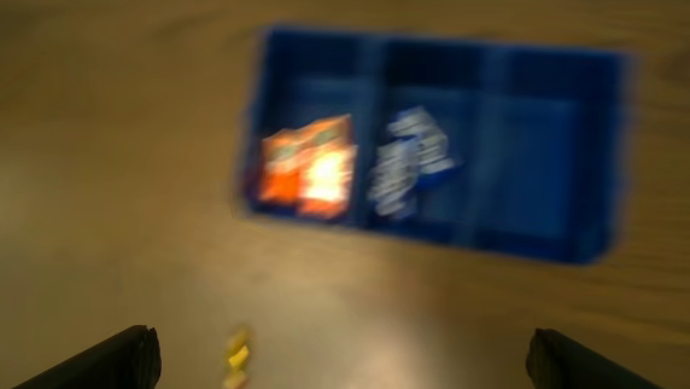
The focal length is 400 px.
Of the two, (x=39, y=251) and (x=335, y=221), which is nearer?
(x=335, y=221)

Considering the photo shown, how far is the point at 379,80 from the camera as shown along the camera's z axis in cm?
33.3

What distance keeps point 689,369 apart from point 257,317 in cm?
38.7

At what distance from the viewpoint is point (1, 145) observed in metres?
0.451

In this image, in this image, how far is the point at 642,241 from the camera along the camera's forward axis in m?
0.353

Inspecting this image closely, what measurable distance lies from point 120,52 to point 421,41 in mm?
344

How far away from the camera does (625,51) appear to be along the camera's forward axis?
1.262ft

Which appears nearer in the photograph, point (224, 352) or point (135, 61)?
point (224, 352)

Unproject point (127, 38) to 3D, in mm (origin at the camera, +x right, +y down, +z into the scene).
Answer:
(-247, -177, 455)

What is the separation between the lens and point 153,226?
16.22 inches

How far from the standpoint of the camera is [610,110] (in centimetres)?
31.7

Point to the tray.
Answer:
(543, 144)

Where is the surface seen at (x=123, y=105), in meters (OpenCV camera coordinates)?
(-0.245, -0.098, 0.441)

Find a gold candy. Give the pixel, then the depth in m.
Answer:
(238, 358), 0.378 m

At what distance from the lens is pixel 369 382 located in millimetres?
360

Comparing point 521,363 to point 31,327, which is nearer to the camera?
point 521,363

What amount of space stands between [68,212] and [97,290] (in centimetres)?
9.3

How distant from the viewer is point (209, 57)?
17.23 inches

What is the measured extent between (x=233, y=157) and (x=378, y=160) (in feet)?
0.510
